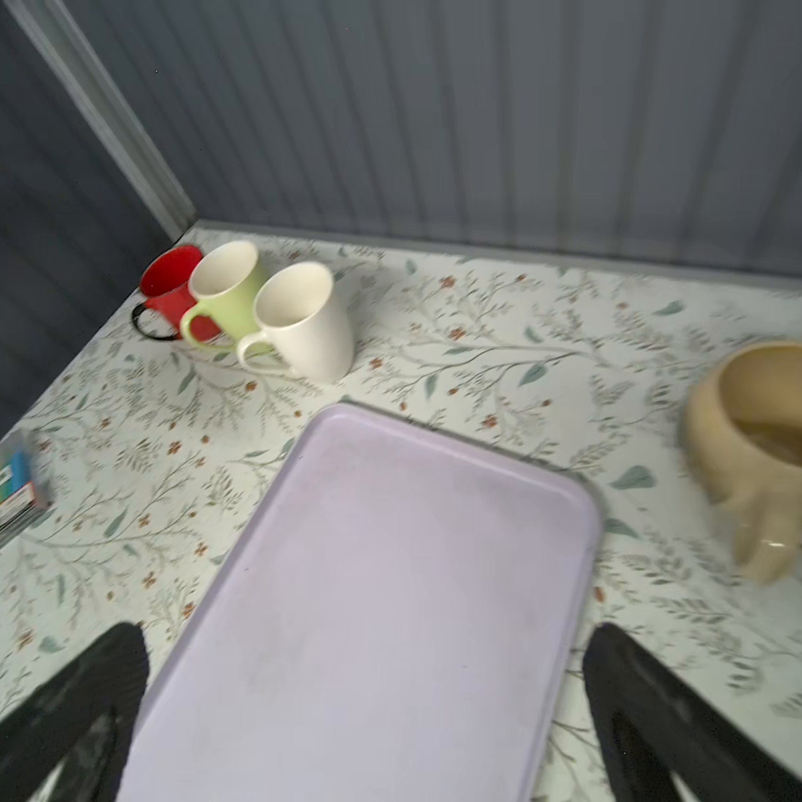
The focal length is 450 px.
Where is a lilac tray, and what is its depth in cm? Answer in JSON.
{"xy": [371, 590], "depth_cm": 35.2}
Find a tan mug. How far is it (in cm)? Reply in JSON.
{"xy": [794, 432], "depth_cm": 30.3}
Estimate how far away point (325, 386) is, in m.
0.488
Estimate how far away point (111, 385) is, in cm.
60.1
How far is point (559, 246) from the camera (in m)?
0.509
